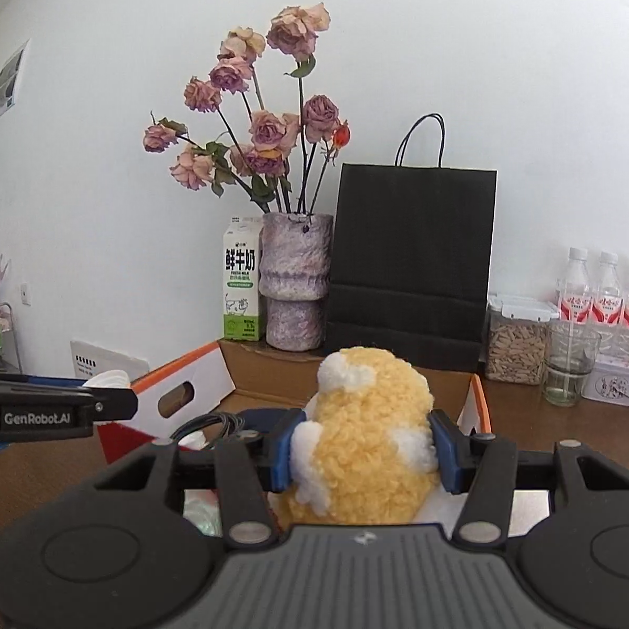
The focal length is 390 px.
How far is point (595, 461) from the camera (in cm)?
7.6
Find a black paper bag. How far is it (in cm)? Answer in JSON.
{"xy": [411, 255], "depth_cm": 59.8}
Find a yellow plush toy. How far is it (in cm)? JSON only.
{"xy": [364, 456], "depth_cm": 10.5}
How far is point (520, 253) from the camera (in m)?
0.650
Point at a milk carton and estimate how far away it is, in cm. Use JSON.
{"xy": [241, 240], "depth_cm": 68.7}
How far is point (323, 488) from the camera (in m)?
0.100
